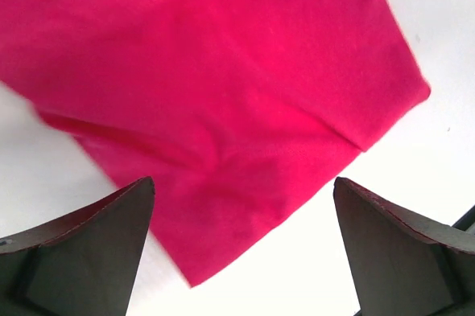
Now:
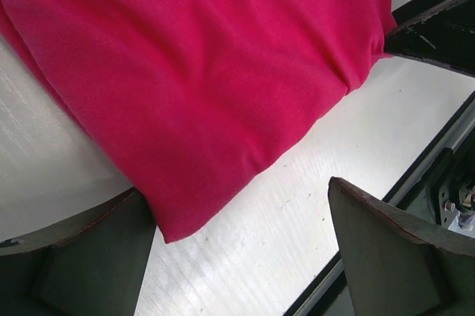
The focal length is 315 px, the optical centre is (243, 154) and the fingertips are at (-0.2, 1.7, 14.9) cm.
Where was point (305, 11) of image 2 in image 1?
[299, 99]
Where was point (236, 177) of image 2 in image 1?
[247, 235]
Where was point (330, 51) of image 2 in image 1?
[331, 125]
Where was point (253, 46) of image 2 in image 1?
[255, 135]
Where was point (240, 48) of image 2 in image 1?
[244, 139]
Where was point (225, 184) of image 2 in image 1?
[237, 242]
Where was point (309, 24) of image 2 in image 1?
[304, 108]
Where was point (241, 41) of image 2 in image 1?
[244, 133]
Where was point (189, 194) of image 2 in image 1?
[205, 251]
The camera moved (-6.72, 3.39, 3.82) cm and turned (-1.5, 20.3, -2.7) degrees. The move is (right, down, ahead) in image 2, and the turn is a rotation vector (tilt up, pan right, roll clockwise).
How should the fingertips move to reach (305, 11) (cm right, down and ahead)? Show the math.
Same point in image 1: (299, 99)
Lens distortion: small
Without the rotation = (299, 99) rotated by (1.5, -20.3, 2.7) degrees = (189, 90)
Disparity in x = 189 − 305 = -116 px
Pixels from centre = 189 − 243 = -54 px
Depth = (focal length × move right − pixels from centre × move ahead) / disparity = (315 × (-6.72) − (-54) × 3.82) / (-116) = (-2116.8 − (-206.28)) / (-116) = -1910.52 / (-116) = 16.5 cm
Right of the camera = (x − centre x) × depth / focal length = (305 − 243) × 16.5 / 315 = 3.2 cm
Down from the camera = (y − centre y) × depth / focal length = (11 − 154) × 16.5 / 315 = -7.5 cm
From the fingertips = (right, down, depth) − fingertips = (3.2, -7.5, 16.5) − (-0.2, 1.7, 14.9) = (3.4, -9.2, 1.6) cm
Is that point where the fingertips would close? no
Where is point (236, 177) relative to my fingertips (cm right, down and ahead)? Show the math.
Same point in image 1: (247, 235)
Lens distortion: small
Without the rotation = (247, 235) rotated by (1.5, -20.3, 2.7) degrees = (127, 228)
Disparity in x = 127 − 236 = -109 px
Pixels from centre = 127 − 243 = -116 px
Depth = (focal length × move right − pixels from centre × move ahead) / disparity = (315 × (-6.72) − (-116) × 3.82) / (-109) = (-2116.8 − (-443.12)) / (-109) = -1673.68 / (-109) = 15.4 cm
Right of the camera = (x − centre x) × depth / focal length = (236 − 243) × 15.4 / 315 = -0.3 cm
Down from the camera = (y − centre y) × depth / focal length = (177 − 154) × 15.4 / 315 = 1.1 cm
From the fingertips = (right, down, depth) − fingertips = (-0.3, 1.1, 15.4) − (-0.2, 1.7, 14.9) = (-0.1, -0.6, 0.5) cm
Is that point where the fingertips would close? maybe
